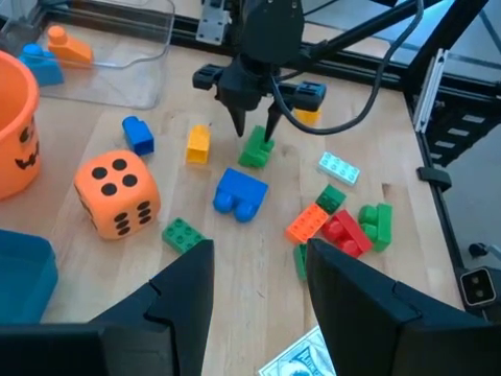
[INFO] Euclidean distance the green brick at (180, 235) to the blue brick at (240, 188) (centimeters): 10.5
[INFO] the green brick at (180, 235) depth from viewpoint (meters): 0.425
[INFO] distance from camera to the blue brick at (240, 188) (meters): 0.464
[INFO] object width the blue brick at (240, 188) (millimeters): 61
